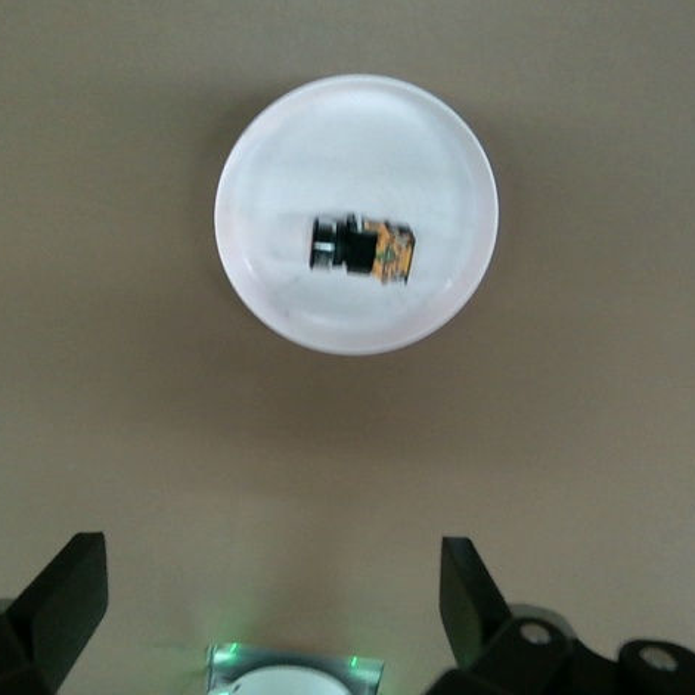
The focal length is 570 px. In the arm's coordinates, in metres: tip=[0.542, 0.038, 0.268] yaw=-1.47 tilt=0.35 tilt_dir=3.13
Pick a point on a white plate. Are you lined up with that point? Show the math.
White plate: pixel (369, 145)
Spot straight below the gripper: (311, 268)
Gap right in the image ≈ 0.037 m
Gap up in the image ≈ 0.076 m
Image right, in the arm's axes = (cos(yaw), sin(yaw)) = (cos(-1.47), sin(-1.47)) = (0.101, -0.995)
Image up, in the arm's axes = (-sin(yaw), cos(yaw)) = (0.995, 0.101)
Move = gap right * image right + gap up * image up = 0.037 * (0.101, -0.995) + 0.076 * (0.995, 0.101) = (0.079, -0.029) m
Target = tip + move = (0.542, 0.038) + (0.079, -0.029) = (0.621, 0.009) m
Distance to move = sqrt(0.079^2 + (-0.029)^2) = 0.084 m
Lined up (within 0.02 m)? 0.084 >= 0.02, so no
